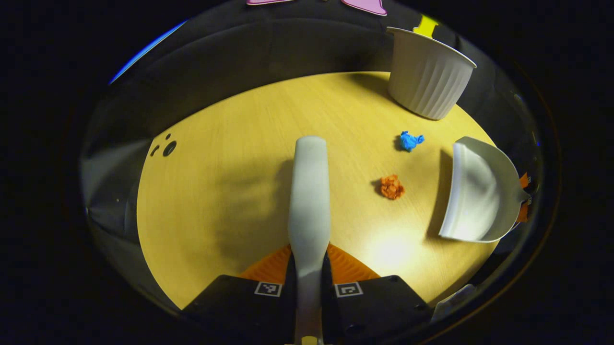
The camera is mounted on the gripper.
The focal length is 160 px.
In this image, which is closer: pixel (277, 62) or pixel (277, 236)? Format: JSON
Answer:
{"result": "pixel (277, 236)"}
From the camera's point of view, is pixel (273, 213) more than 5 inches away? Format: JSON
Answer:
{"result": true}
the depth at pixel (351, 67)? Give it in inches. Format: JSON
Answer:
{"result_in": 13.4}
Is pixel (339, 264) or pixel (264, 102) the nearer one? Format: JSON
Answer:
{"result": "pixel (339, 264)"}
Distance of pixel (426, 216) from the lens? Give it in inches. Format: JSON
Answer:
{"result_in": 7.2}
